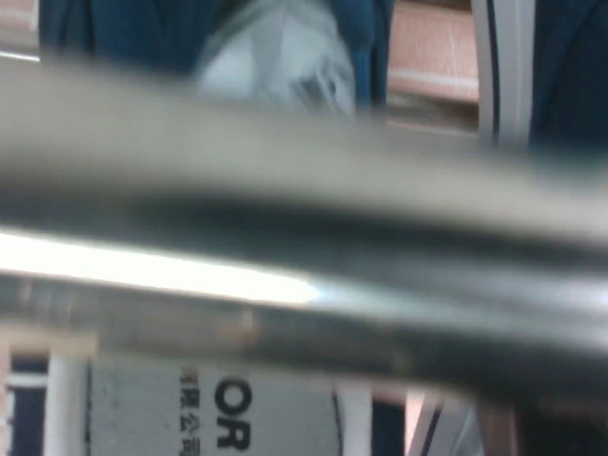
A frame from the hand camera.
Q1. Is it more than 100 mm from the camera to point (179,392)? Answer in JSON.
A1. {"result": true}

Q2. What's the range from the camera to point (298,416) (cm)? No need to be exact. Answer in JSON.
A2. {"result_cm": 14}

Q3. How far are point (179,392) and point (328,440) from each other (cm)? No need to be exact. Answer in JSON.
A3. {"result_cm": 4}

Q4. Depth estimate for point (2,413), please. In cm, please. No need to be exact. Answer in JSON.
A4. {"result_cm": 23}

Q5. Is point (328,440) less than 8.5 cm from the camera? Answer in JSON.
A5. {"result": false}

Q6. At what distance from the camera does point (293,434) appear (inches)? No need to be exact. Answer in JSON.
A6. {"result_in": 5}

